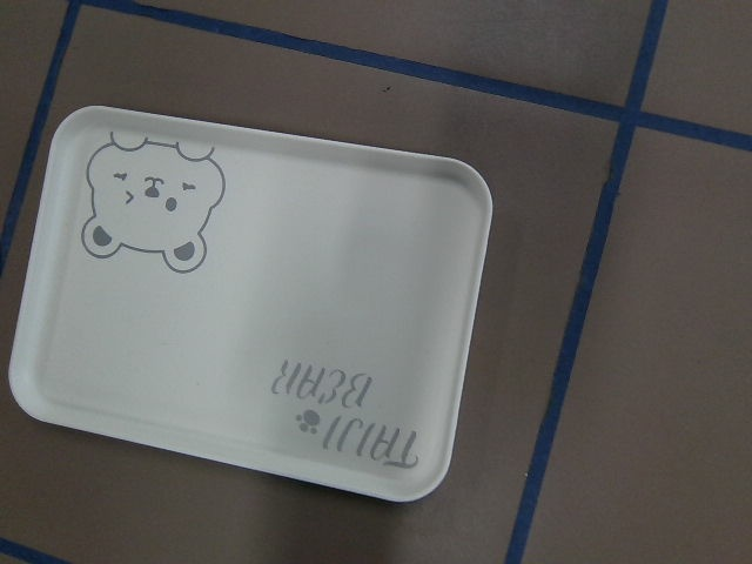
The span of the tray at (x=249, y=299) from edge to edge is 12.2 inches.
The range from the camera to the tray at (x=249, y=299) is 14.6 inches.
